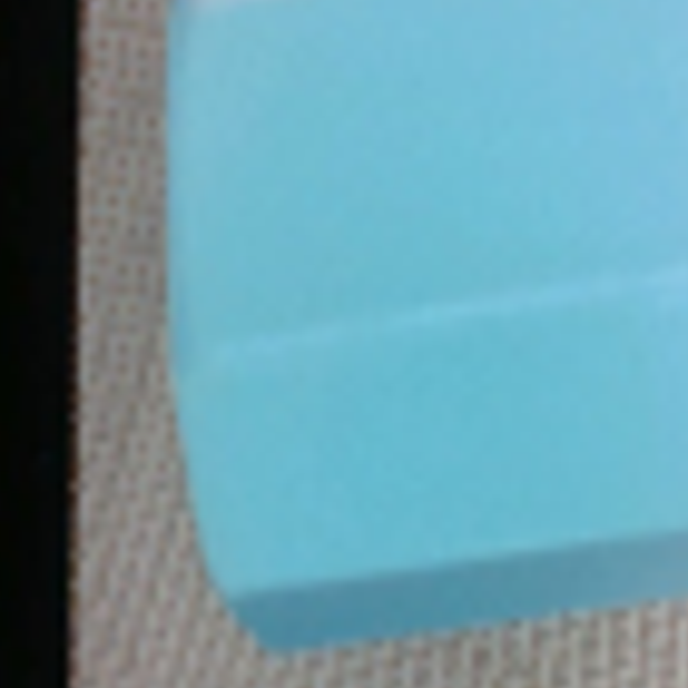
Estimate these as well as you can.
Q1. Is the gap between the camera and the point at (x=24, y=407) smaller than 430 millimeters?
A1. yep

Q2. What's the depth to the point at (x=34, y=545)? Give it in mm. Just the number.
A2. 195

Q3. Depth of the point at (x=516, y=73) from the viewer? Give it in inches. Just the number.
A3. 4.2

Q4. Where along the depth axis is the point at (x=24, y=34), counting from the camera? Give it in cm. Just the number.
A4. 17.4

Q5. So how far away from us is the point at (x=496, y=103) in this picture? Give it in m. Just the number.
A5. 0.106

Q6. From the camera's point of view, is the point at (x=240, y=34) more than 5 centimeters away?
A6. yep

